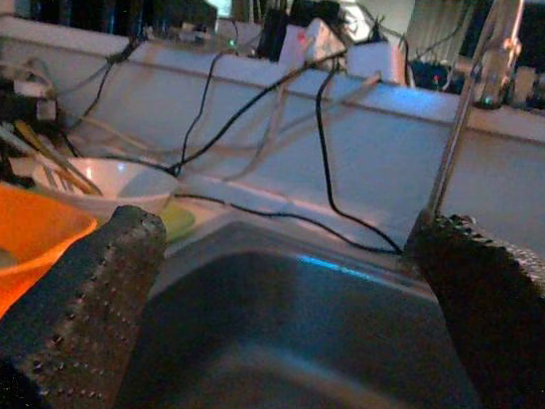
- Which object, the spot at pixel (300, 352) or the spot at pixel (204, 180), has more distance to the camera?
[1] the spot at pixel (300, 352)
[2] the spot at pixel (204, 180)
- [2]
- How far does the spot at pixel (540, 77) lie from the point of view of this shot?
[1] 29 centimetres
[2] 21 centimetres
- [1]
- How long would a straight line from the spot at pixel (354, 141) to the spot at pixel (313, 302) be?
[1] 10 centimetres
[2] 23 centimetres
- [2]
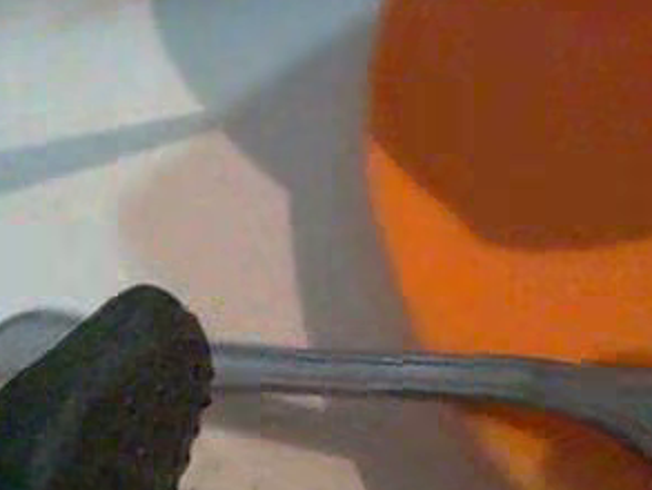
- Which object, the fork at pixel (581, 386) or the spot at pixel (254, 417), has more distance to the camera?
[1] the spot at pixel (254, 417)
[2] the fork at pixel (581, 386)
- [1]
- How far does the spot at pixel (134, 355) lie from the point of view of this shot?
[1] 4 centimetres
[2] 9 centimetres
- [2]
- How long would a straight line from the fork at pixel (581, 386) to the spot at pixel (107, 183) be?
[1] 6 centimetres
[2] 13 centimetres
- [2]
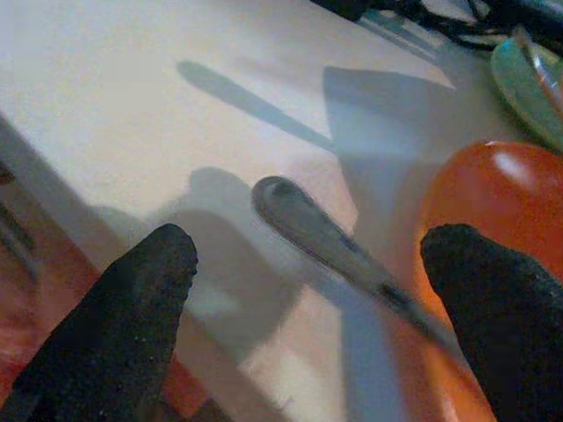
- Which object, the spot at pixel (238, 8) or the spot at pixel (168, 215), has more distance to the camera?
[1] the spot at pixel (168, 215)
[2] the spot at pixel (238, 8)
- [2]
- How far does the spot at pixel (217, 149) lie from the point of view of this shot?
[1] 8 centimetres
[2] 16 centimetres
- [2]
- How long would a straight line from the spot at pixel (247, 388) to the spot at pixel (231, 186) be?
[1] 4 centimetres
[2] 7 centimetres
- [2]
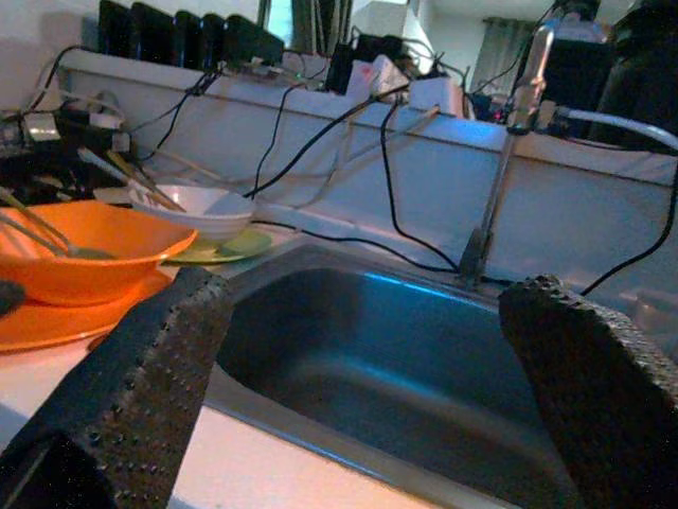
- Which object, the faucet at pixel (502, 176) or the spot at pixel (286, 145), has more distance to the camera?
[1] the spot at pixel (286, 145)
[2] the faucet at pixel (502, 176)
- [1]
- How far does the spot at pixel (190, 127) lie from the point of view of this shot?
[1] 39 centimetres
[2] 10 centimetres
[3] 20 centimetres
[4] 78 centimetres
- [4]
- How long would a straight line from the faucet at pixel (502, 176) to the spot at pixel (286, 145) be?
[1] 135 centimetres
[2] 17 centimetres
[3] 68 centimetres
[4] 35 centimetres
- [4]
